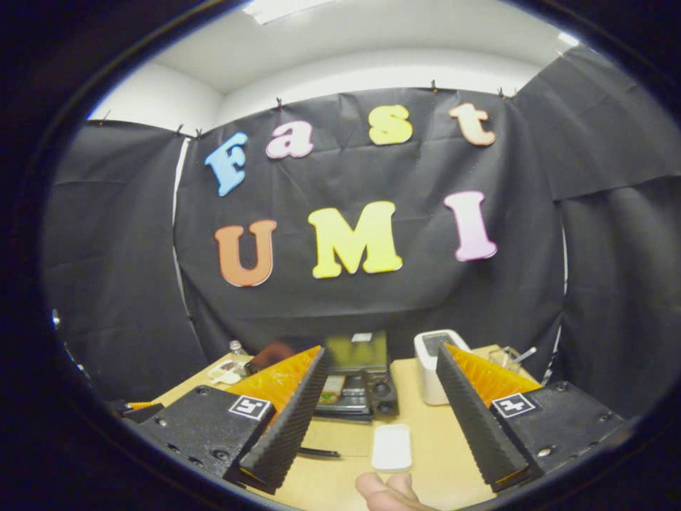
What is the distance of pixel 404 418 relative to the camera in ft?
1.312

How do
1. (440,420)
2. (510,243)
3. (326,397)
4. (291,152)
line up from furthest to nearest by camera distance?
(291,152), (510,243), (326,397), (440,420)

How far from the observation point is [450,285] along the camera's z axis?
0.786 meters

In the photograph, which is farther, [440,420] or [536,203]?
[536,203]

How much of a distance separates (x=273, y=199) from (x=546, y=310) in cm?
131.7

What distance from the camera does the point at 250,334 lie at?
2.990 feet

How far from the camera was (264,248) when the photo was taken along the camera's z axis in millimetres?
924

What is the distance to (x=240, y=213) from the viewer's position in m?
0.924

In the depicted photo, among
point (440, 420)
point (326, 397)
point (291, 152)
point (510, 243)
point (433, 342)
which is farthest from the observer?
point (291, 152)

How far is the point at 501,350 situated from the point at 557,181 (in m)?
0.835

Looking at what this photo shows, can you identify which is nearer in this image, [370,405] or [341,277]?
[370,405]

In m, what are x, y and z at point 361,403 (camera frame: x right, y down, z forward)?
(0.035, 0.405, 0.443)

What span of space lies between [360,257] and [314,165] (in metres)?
0.489

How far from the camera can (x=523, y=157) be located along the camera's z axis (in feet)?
2.252

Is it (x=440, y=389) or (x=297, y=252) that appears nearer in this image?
(x=440, y=389)

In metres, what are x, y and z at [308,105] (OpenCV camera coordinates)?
(-0.201, -0.867, 0.924)

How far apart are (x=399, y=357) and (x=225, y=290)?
80.8cm

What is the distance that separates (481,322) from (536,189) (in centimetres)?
71.2

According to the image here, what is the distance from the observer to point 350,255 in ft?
2.918

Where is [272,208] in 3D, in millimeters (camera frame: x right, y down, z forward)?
(-289, -223, 916)

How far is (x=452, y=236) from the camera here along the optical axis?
2.584 feet

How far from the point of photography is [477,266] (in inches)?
29.90

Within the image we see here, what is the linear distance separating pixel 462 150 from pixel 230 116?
128.5cm
